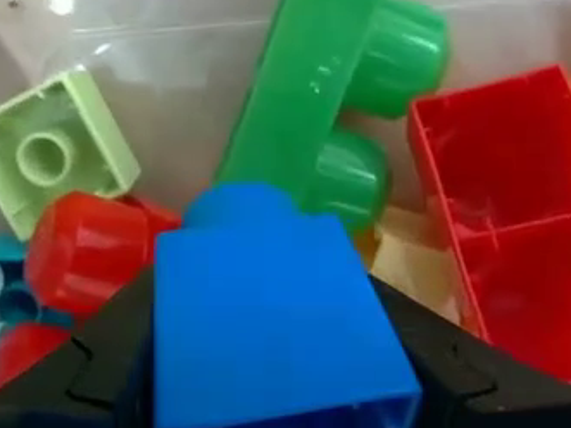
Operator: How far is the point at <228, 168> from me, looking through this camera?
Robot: 4.9 in
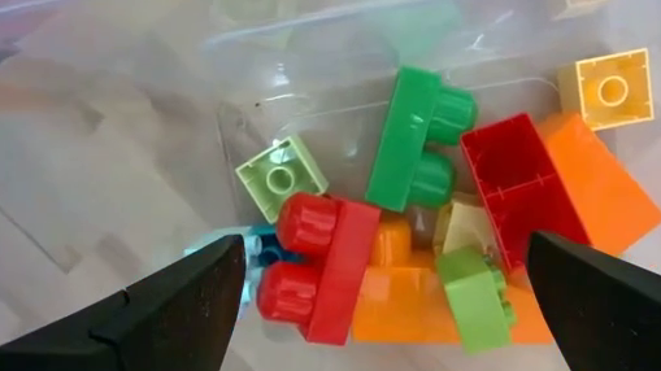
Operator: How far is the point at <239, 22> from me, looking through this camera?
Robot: 8.7 in
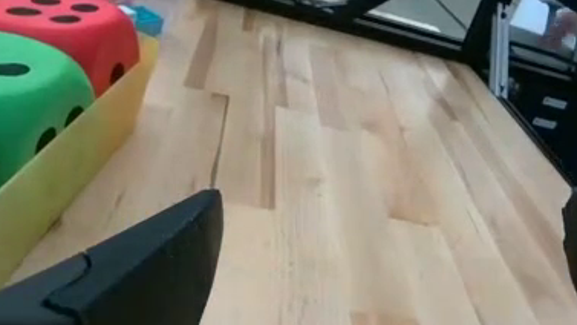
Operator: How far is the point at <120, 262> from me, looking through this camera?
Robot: 3.0 in
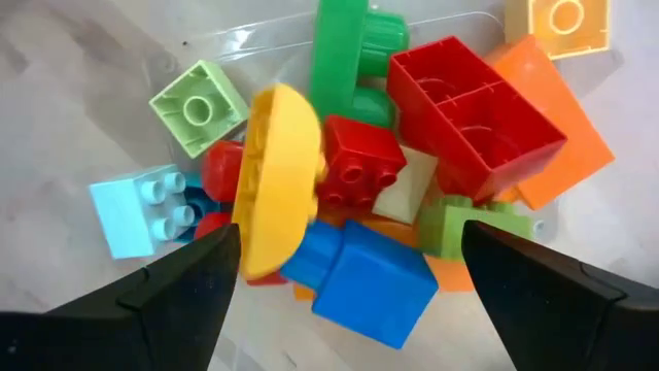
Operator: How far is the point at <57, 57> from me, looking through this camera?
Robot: 6.8 in
